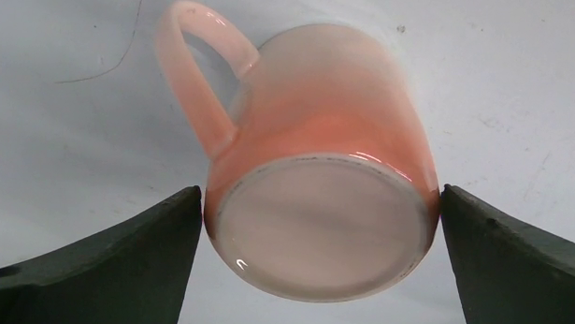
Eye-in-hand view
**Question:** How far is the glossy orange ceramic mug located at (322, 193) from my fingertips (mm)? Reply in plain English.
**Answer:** The gap from the gripper tips to the glossy orange ceramic mug located at (322, 193) is around 32 mm.

